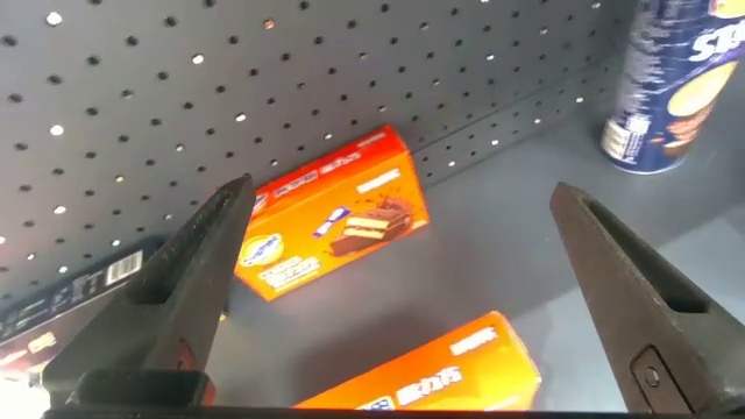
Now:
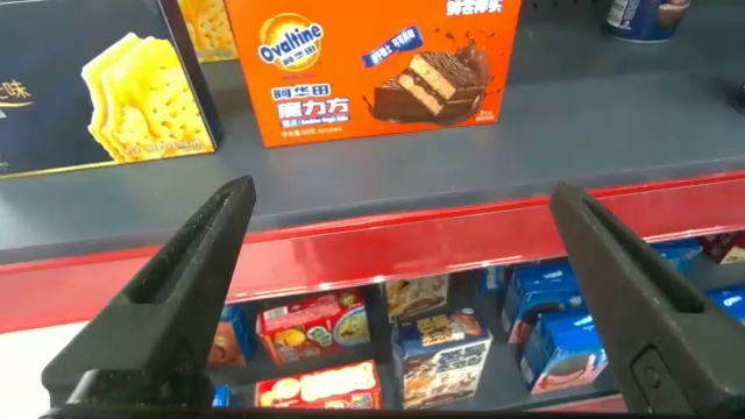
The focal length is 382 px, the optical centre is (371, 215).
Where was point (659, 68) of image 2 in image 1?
[683, 229]
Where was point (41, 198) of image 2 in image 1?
out of view
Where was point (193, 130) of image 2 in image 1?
out of view
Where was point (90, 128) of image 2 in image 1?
out of view
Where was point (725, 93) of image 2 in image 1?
out of view
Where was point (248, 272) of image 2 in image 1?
out of view
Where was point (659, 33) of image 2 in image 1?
[665, 163]
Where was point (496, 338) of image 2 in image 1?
out of view
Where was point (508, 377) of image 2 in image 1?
out of view
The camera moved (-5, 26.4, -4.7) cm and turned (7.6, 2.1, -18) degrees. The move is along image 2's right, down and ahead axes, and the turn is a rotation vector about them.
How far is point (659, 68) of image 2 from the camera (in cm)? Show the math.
In image 1: (683, 229)
Lens distortion: small
Corrected for the turn = (683, 229) rotated by (-7.6, -2.1, 18) degrees = (642, 373)
Parallax in y = 373 - 68 = 305 px
Pixels from centre = 373 - 215 = 158 px
Depth = (focal length × move down - pixels from centre × move ahead) / parallax = (382 × 26.4 - 158 × (-4.7)) / 305 = (10084.8 - (-742.6)) / 305 = 10827.4 / 305 = 35.5 cm
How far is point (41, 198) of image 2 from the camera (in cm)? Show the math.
In image 1: out of view, so can't triangulate
Depth by eye ≈ 24.0 cm
